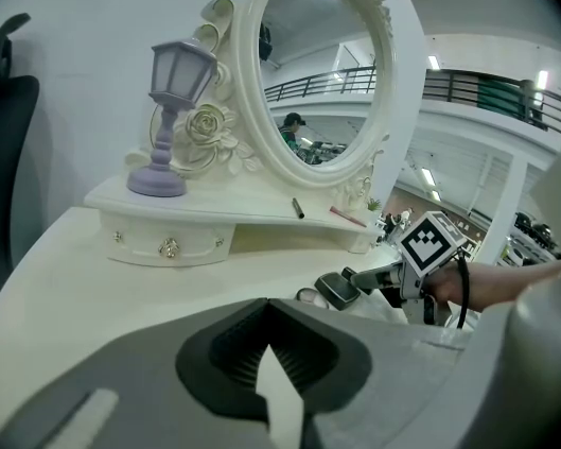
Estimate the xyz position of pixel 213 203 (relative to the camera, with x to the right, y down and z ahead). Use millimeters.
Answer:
(-86, -27, 194)

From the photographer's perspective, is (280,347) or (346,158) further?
(346,158)

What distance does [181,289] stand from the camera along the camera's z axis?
0.161m

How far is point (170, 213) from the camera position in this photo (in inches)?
5.45

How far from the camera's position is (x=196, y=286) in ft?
0.576

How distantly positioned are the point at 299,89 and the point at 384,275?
17.705 ft

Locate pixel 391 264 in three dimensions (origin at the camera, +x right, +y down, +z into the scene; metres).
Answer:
(0.175, 0.063, 0.225)

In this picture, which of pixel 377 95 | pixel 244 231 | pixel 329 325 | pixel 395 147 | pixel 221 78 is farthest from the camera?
pixel 395 147

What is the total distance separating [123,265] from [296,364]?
21.3cm

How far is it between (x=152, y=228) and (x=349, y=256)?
46.8 cm

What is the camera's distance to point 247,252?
0.285 m

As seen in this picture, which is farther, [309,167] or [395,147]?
[395,147]

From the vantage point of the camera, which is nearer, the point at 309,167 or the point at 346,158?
the point at 309,167

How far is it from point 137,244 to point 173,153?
0.157 metres

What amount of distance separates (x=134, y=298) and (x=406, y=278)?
339 mm

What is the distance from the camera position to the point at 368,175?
0.524 metres

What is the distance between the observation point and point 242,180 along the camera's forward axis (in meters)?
0.304

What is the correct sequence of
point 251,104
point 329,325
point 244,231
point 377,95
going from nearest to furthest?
point 329,325 → point 251,104 → point 244,231 → point 377,95

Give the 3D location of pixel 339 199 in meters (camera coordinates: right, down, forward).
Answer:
(0.192, -0.081, 0.501)

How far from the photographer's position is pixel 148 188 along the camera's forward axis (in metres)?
0.139

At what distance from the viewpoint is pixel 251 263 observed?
0.260 m

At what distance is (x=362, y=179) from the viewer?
505 millimetres

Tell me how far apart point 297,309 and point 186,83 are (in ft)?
0.732
